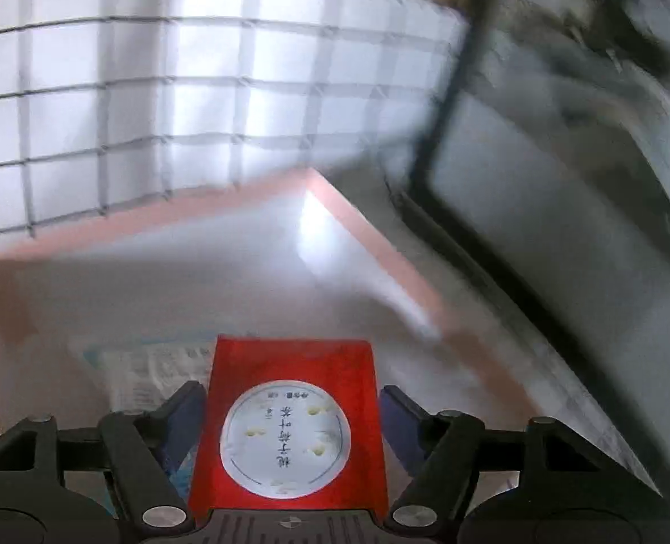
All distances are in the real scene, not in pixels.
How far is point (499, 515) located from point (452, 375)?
0.143 metres

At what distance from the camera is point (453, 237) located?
0.315 meters

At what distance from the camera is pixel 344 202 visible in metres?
0.231

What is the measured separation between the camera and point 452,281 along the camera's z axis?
1.023 ft

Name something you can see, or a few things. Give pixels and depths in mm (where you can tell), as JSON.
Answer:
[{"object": "red packet", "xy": [294, 427]}, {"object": "checked cloth", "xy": [72, 103], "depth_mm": 179}, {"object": "pink box", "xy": [379, 239], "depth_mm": 218}, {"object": "pale blue packet", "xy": [152, 371]}]

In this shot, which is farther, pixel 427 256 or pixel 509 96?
pixel 427 256

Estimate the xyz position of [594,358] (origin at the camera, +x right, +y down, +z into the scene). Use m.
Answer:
(0.173, 0.054, 0.238)

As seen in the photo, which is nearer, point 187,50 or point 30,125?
point 30,125

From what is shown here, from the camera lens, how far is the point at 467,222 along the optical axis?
0.998 ft

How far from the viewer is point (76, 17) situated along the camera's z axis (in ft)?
0.516

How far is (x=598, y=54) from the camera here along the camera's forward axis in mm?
186

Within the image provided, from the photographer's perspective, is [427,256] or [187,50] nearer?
[187,50]

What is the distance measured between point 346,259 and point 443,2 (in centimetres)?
19.1

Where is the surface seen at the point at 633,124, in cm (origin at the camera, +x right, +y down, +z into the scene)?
(17.0, -8.4, 18.4)

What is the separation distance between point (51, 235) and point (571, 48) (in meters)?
0.298

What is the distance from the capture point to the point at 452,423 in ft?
0.307

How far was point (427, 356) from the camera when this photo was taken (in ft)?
0.692

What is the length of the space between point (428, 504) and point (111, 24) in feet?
0.788
